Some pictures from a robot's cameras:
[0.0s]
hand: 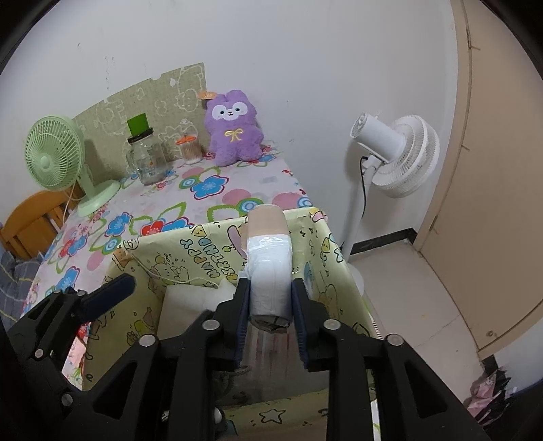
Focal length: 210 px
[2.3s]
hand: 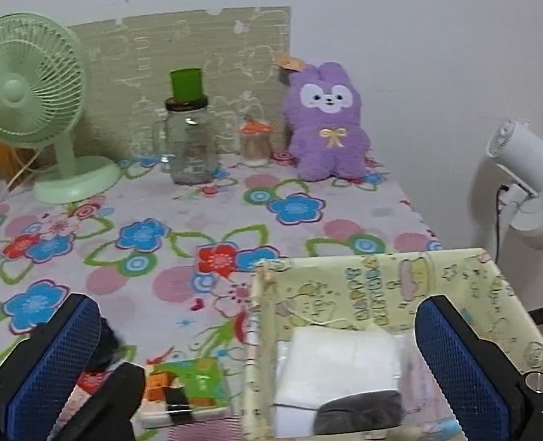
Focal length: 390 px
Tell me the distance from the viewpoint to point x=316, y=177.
64.3 cm from the camera.
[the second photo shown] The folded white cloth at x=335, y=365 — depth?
28.3 cm, roughly.
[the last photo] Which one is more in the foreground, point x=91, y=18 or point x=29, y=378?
Point x=29, y=378.
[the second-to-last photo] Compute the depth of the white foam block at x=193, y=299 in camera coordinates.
Close to 19.1 cm.
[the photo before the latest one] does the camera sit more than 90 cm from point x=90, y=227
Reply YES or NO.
NO.
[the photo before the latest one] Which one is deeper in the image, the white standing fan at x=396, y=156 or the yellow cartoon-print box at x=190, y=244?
Farther: the white standing fan
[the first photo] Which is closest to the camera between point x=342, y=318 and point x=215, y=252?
Closer: point x=342, y=318
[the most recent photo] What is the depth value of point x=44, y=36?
I'd estimate 43.4 cm.
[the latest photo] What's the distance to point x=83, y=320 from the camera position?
Roughly 9.9 cm.
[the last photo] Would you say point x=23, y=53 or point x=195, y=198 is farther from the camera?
Point x=195, y=198 is deeper.
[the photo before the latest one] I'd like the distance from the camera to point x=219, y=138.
Depth: 46.2 cm.
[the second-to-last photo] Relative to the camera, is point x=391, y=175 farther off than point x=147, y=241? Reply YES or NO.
YES.
